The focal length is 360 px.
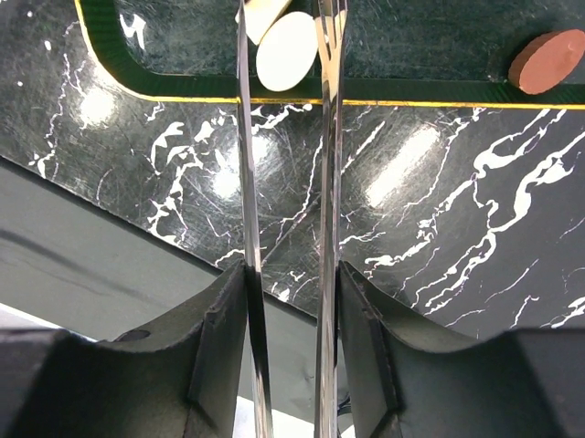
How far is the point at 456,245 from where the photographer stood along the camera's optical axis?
27.2cm

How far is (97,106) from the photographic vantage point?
0.212 meters

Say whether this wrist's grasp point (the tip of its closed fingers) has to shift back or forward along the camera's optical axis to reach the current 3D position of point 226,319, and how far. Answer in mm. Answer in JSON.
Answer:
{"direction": "back", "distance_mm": 55}

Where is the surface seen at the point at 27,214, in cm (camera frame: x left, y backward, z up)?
(18.5, -24.4, 0.6)

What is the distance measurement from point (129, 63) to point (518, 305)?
13.54 inches

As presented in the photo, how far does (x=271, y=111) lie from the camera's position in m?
0.217

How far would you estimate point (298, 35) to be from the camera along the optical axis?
178mm

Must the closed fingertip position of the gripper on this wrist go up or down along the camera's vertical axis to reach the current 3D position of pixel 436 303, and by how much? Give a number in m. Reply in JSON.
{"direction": "down", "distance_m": 0.049}

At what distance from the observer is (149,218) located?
0.826 ft

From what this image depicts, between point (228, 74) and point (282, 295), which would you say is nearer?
point (228, 74)

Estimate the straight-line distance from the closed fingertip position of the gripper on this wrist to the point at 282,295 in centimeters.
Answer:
14.9

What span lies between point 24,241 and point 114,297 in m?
0.075

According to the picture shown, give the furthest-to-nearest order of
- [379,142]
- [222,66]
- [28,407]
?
[379,142] → [222,66] → [28,407]

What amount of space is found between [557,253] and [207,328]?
0.300m

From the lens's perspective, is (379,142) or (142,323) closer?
(379,142)

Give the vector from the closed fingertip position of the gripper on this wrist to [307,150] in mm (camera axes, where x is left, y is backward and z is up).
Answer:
(-9, -81, 66)

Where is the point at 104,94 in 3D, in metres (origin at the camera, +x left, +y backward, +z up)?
(0.113, -0.208, 0.076)

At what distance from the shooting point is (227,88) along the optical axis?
198 millimetres

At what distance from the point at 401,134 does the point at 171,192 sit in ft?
0.513

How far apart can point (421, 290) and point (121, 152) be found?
247 millimetres

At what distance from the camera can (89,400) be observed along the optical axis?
3.9 centimetres

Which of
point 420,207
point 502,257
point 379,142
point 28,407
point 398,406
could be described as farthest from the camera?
point 502,257

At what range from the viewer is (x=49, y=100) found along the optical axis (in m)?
0.209

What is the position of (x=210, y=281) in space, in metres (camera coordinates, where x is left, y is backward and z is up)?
(0.067, -0.280, -0.046)

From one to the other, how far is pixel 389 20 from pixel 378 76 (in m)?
0.028

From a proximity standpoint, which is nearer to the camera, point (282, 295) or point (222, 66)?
point (222, 66)

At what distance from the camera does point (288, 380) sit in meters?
0.343
